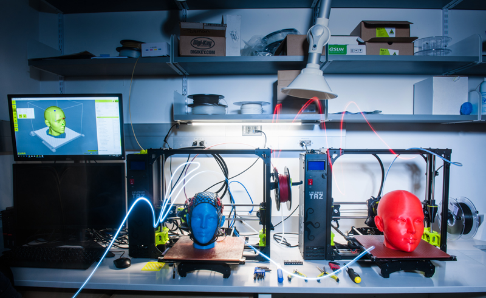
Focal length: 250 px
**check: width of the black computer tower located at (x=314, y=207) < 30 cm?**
Yes.

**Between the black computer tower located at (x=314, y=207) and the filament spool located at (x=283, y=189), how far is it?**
Roughly 16.1 cm in a straight line.

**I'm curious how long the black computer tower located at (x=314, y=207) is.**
I'd guess 47.1 cm.

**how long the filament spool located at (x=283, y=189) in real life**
It measures roughly 18.7 cm.

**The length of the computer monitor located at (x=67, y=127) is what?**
Estimated 55.6 cm.

